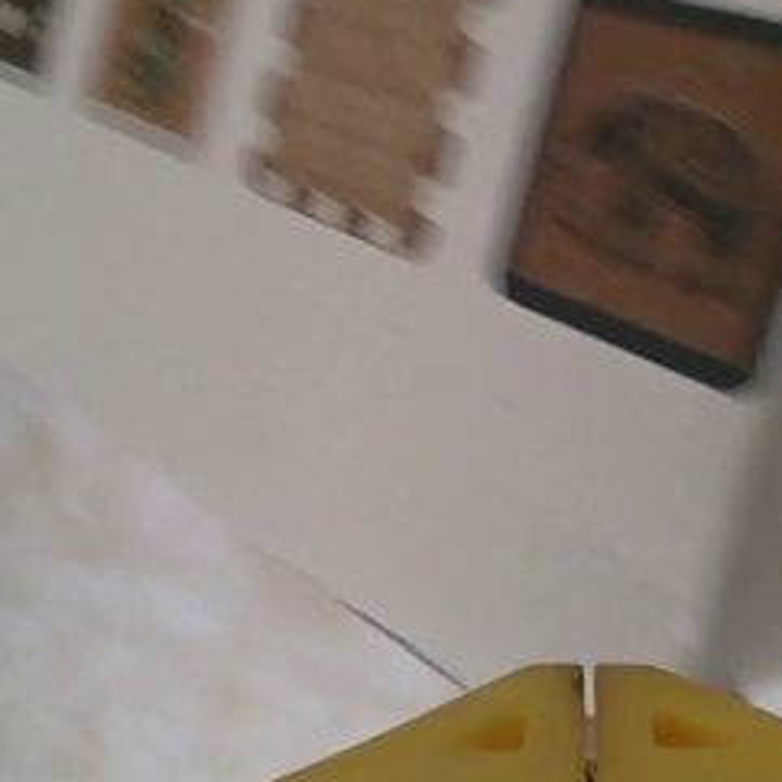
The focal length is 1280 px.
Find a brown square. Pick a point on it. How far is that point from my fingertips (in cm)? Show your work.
Where the fingertips would meet: at (580, 732), depth ≈ 9.3 cm
Brown square: at (689, 115), depth ≈ 13.9 cm
Forward = object depth − fingertip depth = 13.9 − 9.3 = 4.6 cm
Right of the fingertips ≈ 1.2 cm
Down from the fingertips ≈ -5.0 cm
Total distance = √(forward² + right² + down²) = √(4.6² + 1.2² + (-5.0)²) = 6.9 cm
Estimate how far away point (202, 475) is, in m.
0.187
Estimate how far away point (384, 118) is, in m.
0.169
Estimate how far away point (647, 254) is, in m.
0.141
